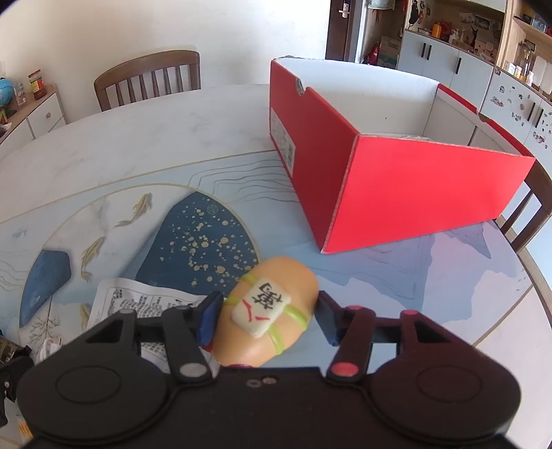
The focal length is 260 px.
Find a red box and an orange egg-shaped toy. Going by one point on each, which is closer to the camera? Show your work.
Red box: at (366, 187), depth ≈ 15.2 cm
Orange egg-shaped toy: at (269, 309), depth ≈ 11.2 cm
Comparison: 11.2 < 15.2
Answer: orange egg-shaped toy
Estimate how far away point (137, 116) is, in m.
0.387
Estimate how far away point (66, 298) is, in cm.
16.7
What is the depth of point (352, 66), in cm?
26.6
